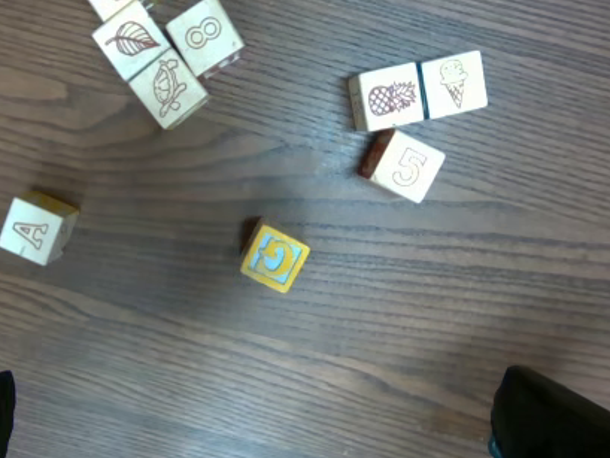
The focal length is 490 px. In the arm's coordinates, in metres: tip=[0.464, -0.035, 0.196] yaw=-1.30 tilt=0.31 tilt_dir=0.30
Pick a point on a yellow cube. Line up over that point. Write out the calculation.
Yellow cube: at (278, 252)
Going straight down, the gripper lands at: (235, 228)
Error right in the image ~ 0.024 m
Error up in the image ~ -0.009 m
Image right, in the arm's axes = (cos(yaw), sin(yaw)) = (cos(-1.30), sin(-1.30)) = (0.267, -0.964)
Image up, in the arm's axes = (-sin(yaw), cos(yaw)) = (0.964, 0.267)
Move = error right * image right + error up * image up = 0.024 * (0.267, -0.964) + (-0.009) * (0.964, 0.267) = (-0.002, -0.026) m
New position = tip + move = (0.464, -0.035) + (-0.002, -0.026) = (0.462, -0.061) m
Distance to move = sqrt((-0.002)**2 + (-0.026)**2) = 0.026 m
Lined up before the move (within 0.02 m)? 0.026 >= 0.02, so no
